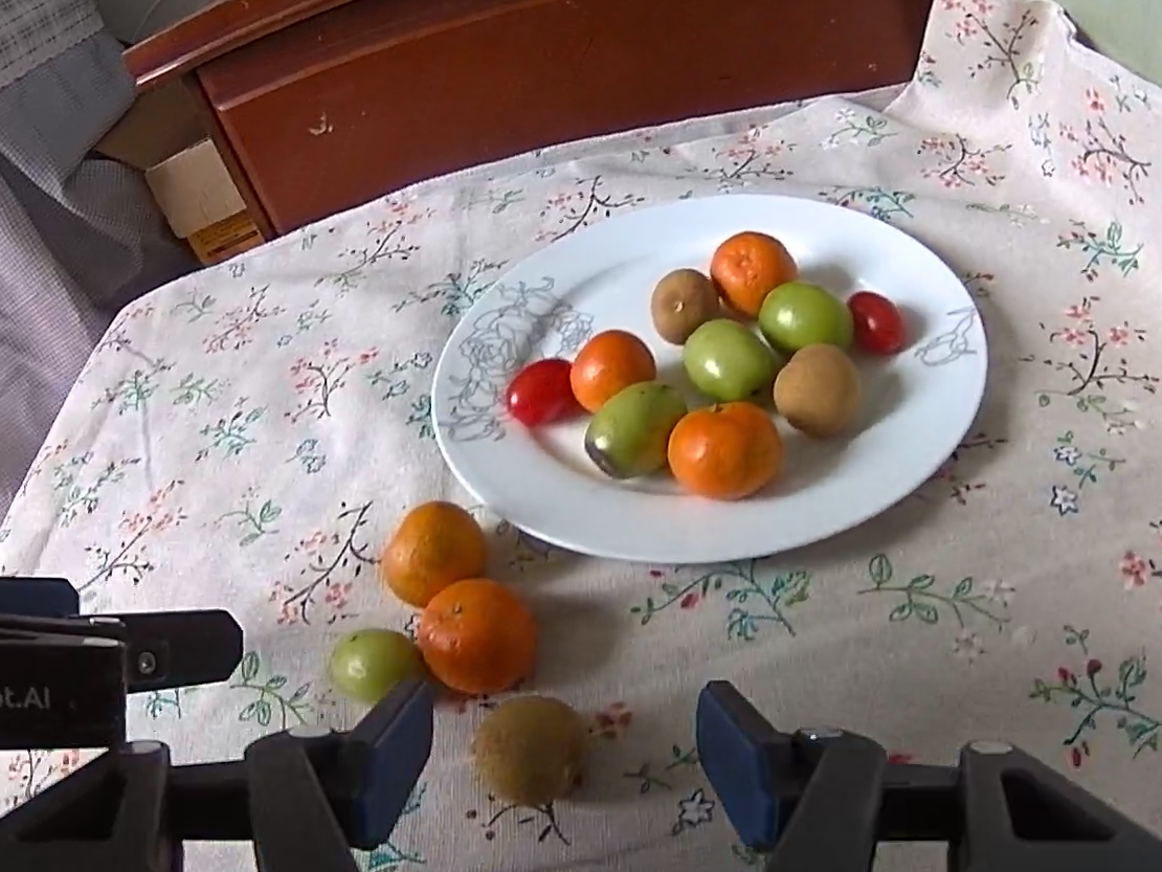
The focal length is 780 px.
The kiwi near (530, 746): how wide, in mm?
About 29 mm.
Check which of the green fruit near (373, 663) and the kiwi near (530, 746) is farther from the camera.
The green fruit.
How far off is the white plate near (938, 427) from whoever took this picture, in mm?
About 223 mm.
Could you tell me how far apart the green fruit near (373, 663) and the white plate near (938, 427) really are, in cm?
About 18.5 cm.
